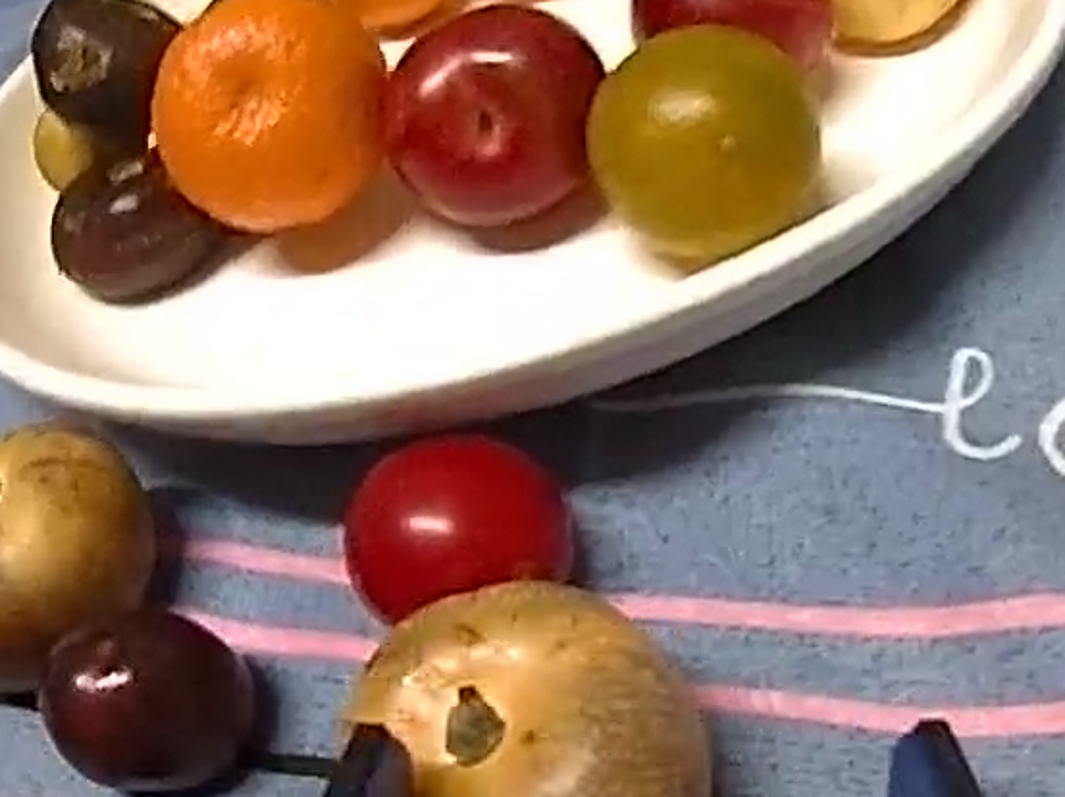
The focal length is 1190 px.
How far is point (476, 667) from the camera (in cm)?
13.3
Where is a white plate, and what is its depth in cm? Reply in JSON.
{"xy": [378, 322], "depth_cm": 21.0}
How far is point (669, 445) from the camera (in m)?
0.18
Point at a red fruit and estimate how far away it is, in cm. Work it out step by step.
Pixel: (453, 513)
Endpoints: (343, 546), (559, 495)
Size in pixels = √((559 - 343)² + (546 - 495)²) = 222 px
Actual size ≈ 3.1 cm
Distance from the camera = focal length · actual size / size in pixels = 1190 · 3.1 / 222 = 16.6 cm
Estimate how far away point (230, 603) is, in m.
0.18
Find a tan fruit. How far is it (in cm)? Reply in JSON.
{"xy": [559, 747], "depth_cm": 12.5}
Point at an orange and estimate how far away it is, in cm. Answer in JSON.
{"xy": [270, 87], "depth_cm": 19.4}
